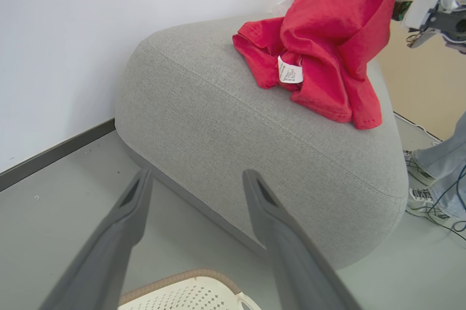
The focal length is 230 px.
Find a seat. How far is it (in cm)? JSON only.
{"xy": [253, 136], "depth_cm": 33.8}
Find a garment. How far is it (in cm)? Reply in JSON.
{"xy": [323, 53], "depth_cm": 29.8}
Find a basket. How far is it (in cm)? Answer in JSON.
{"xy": [183, 299], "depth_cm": 32.8}
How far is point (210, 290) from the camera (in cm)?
32.4
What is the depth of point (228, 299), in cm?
31.7
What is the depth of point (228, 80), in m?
0.356
